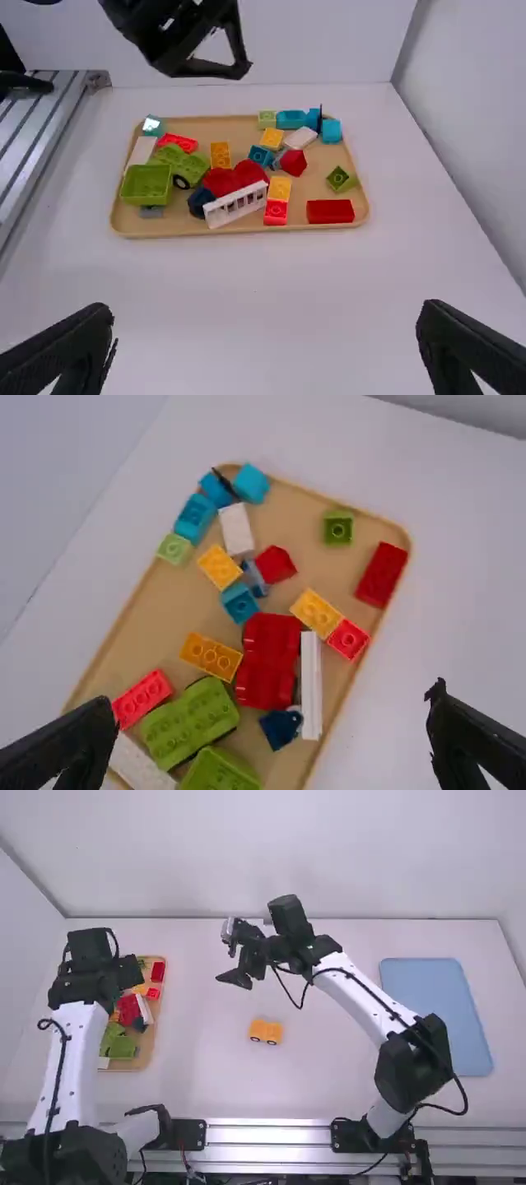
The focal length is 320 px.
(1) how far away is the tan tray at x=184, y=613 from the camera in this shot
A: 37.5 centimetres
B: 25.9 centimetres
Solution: A: 37.5 centimetres
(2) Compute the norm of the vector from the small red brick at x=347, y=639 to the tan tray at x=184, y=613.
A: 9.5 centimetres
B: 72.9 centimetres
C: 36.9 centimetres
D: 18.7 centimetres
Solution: D: 18.7 centimetres
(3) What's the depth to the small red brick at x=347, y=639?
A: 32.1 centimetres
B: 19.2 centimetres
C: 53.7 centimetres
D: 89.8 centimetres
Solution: A: 32.1 centimetres
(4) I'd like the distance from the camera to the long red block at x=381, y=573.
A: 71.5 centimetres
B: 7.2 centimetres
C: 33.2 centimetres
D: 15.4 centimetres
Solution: C: 33.2 centimetres
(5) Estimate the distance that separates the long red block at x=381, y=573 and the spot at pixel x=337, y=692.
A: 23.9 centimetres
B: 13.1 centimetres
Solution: B: 13.1 centimetres
